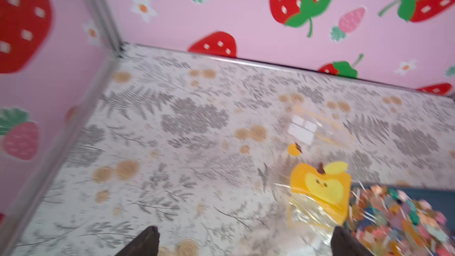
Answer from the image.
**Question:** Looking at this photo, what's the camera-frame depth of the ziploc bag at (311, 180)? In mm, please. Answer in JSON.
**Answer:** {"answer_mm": 346}

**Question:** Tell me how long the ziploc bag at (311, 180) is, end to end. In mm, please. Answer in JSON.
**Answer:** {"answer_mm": 280}

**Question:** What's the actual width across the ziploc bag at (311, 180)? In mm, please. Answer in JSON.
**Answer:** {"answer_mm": 144}

